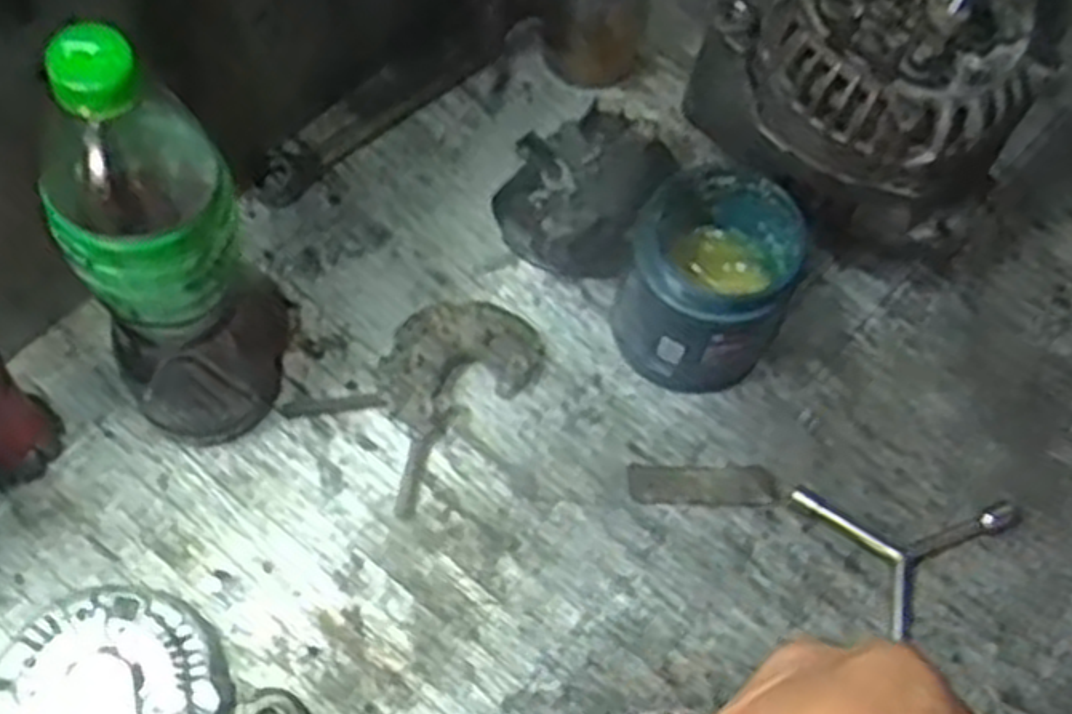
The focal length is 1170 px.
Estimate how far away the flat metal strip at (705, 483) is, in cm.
67.1
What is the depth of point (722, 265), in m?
0.623
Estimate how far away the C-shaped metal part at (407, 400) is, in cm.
66.9
